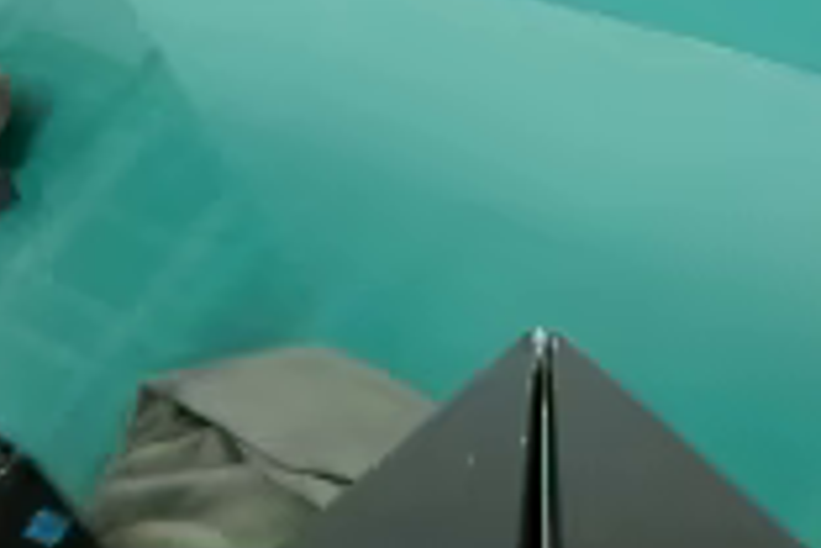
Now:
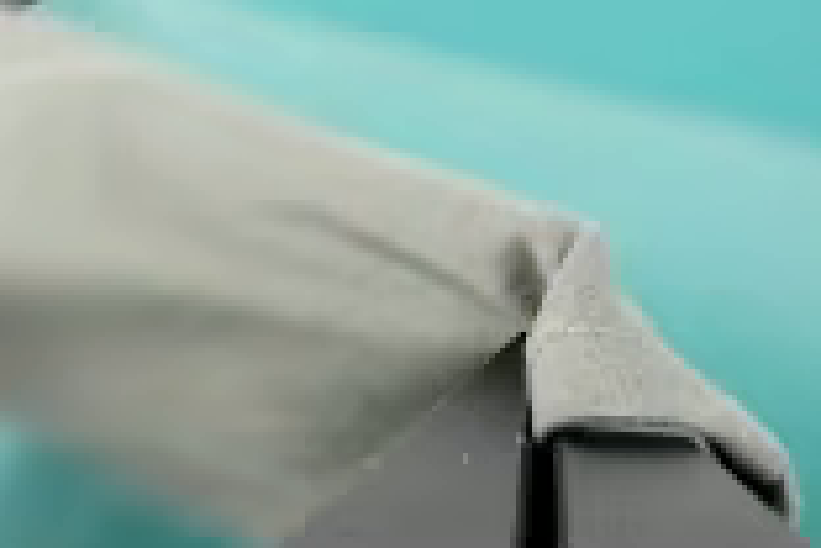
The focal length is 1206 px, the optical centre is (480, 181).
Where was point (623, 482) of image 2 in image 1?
on the gripper
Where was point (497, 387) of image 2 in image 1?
on the gripper
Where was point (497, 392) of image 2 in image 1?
on the gripper
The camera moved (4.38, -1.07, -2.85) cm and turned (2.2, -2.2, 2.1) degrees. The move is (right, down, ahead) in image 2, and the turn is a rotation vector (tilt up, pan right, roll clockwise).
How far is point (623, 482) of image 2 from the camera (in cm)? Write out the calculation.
Same point in image 1: it moves with the camera, so can't triangulate
Depth ~ 11.8 cm
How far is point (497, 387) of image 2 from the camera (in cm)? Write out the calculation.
Same point in image 1: it moves with the camera, so can't triangulate
Depth ~ 14.5 cm
